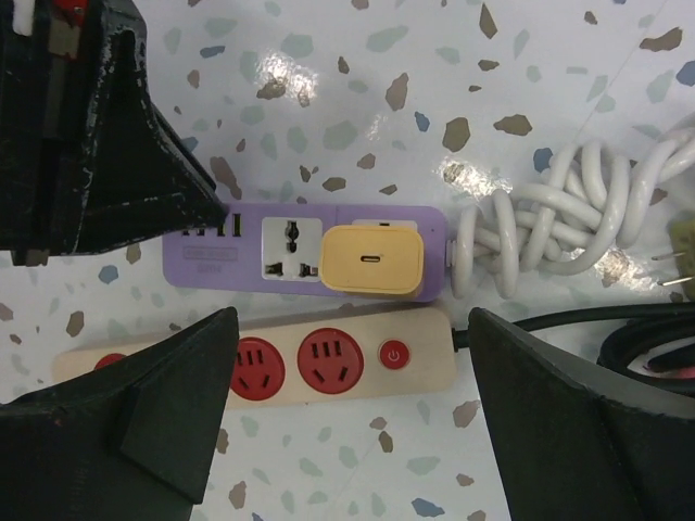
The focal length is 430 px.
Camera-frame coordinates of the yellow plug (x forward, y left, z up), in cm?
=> [17.4, -0.7, 0.3]
